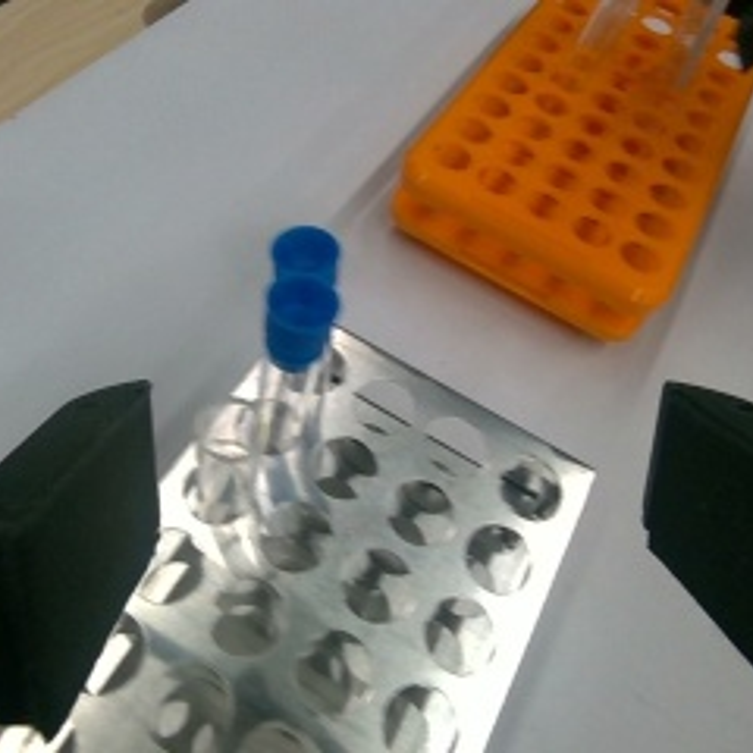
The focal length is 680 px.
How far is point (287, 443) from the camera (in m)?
0.187
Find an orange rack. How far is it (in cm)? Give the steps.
Position in the image: (560, 174)
Endpoints: (472, 82), (710, 201)
Apparent size = √((710 − 472)² + (201 − 82)²) = 266 px
True size ≈ 12.2 cm
Depth = focal length × true size ÷ apparent size = 680 × 12.2 ÷ 266 = 31.2 cm
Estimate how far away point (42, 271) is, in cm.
29.1
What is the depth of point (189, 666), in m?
0.155
